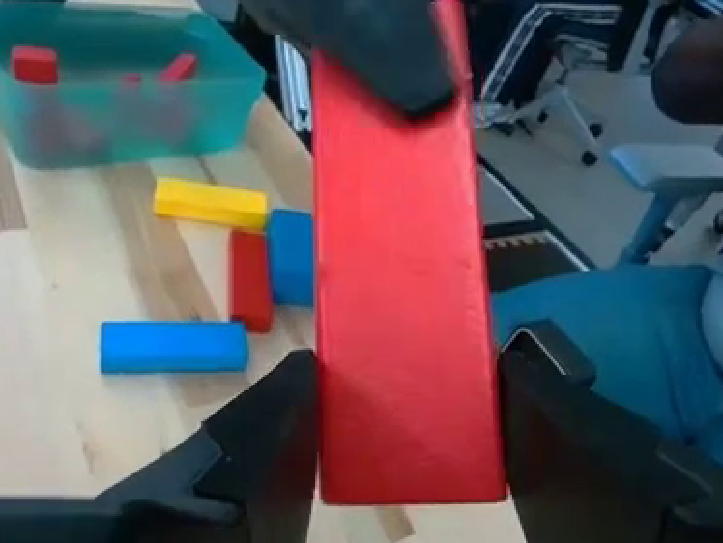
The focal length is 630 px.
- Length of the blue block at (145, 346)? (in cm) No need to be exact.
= 7
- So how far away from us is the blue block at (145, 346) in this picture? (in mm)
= 320
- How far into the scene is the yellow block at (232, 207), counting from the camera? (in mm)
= 427
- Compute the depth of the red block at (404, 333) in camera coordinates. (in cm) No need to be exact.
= 10
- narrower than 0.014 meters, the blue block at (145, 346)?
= no
